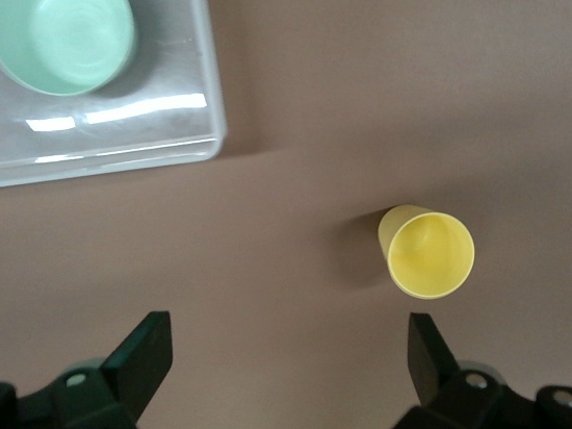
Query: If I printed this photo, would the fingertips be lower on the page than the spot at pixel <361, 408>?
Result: no
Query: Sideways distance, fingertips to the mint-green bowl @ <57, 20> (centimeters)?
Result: left by 23.1 cm
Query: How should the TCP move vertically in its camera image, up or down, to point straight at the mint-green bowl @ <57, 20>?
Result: up
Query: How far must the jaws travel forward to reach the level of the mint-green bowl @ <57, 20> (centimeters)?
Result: approx. 22.6 cm
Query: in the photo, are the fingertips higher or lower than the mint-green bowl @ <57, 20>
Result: lower
